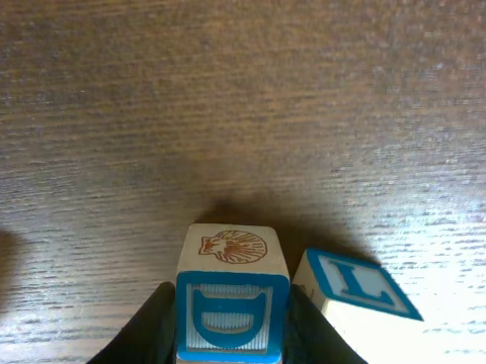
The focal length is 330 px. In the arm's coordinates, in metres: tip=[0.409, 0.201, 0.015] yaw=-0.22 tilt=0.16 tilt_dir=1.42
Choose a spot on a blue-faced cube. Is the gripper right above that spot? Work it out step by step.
Blue-faced cube: pixel (233, 282)
Going straight down, the gripper lands at: (228, 301)
Gap right in the image ≈ 0.002 m
Gap up in the image ≈ 0.012 m
Image right, in the arm's axes = (cos(yaw), sin(yaw)) = (cos(-0.22), sin(-0.22)) = (0.976, -0.218)
Image up, in the arm's axes = (-sin(yaw), cos(yaw)) = (0.218, 0.976)
Move = gap right * image right + gap up * image up = 0.002 * (0.976, -0.218) + 0.012 * (0.218, 0.976) = (0.005, 0.011) m
Target = tip + move = (0.409, 0.201) + (0.005, 0.011) = (0.414, 0.212) m
Length of the move = sqrt(0.005^2 + 0.011^2) = 0.012 m
Lined up (within 0.02 m)? 0.012 < 0.02, so yes
